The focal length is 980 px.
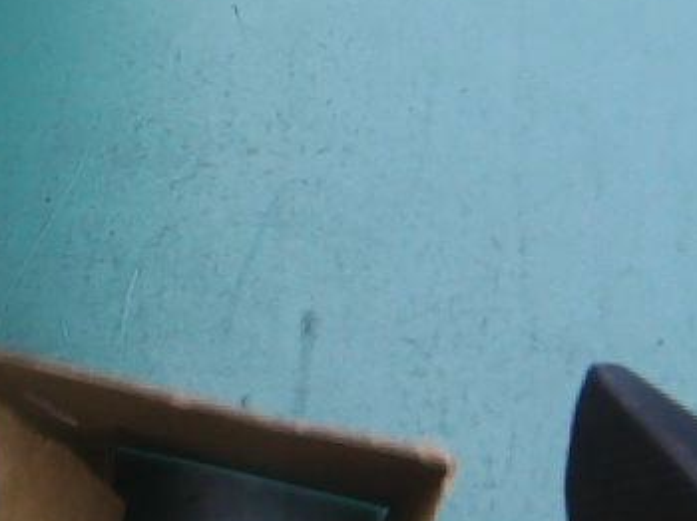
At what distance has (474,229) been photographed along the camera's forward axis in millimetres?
403

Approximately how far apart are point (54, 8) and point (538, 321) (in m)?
0.25

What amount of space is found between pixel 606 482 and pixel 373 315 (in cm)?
27.6

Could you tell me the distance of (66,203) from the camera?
1.306ft

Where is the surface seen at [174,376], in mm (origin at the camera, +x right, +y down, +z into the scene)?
(-67, 45, 380)

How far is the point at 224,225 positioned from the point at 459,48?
12.9cm

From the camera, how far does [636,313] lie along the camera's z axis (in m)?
0.40

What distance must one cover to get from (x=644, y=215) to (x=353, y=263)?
119 mm

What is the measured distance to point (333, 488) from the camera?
1.193 feet

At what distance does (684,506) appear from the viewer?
0.321 ft

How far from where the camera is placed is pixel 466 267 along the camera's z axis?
39.8cm

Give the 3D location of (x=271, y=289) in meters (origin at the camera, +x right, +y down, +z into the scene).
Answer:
(-0.030, 0.011, 0.391)

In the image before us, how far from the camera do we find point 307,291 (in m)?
0.39

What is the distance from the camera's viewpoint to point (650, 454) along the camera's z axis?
0.10m

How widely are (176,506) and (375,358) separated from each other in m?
0.09

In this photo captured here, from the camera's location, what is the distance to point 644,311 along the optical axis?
397mm

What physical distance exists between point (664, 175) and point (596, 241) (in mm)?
41

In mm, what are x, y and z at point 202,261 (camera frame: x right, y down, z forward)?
(-59, 1, 394)
